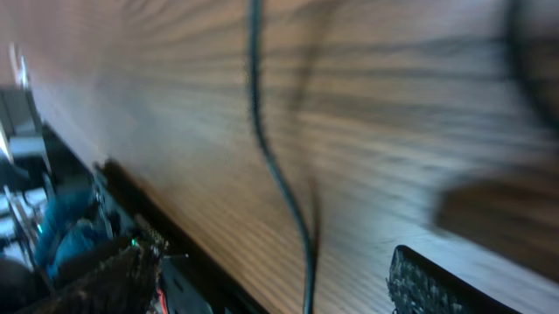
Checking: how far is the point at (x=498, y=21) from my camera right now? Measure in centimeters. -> 8.1 cm
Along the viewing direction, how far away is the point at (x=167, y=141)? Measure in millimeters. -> 231 mm
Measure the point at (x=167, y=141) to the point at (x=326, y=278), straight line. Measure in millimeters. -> 161 mm
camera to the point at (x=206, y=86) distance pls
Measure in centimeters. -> 17.8 cm
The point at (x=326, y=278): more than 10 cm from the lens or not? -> yes
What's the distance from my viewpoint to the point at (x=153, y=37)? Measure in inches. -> 8.0 in
